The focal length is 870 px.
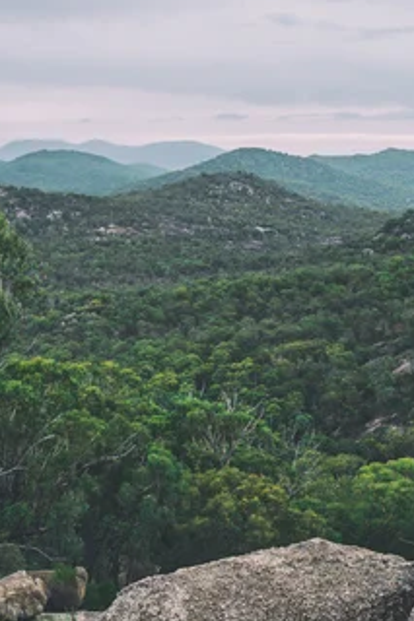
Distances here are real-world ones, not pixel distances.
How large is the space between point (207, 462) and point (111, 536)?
408 cm

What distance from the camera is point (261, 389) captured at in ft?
144

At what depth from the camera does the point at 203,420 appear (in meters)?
26.6

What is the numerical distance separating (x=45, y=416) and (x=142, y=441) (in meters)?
3.17

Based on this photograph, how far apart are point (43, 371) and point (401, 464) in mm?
12709

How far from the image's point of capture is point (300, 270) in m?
64.9

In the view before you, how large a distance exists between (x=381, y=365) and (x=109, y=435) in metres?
25.7

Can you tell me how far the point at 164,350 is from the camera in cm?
4864

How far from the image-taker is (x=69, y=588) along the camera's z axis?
17218 millimetres

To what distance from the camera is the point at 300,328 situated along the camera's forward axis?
52541 mm

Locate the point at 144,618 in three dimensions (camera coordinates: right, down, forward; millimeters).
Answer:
(-388, 1907, 5303)

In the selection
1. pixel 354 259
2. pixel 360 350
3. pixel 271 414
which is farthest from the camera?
pixel 354 259

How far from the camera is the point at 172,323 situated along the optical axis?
57673mm

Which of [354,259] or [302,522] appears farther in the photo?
[354,259]

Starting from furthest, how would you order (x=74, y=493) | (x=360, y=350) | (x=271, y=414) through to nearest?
(x=360, y=350) → (x=271, y=414) → (x=74, y=493)

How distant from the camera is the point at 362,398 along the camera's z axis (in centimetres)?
4392

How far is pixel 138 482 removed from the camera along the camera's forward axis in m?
22.9

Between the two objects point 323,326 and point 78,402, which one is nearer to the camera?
point 78,402

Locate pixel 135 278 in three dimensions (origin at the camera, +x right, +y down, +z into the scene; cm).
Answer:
(-628, -275, 7774)

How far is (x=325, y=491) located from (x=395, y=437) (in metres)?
10.7

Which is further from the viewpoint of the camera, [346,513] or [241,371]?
[241,371]

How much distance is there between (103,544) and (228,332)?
29349 mm

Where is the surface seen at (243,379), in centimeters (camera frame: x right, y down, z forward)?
(191, 357, 4486)
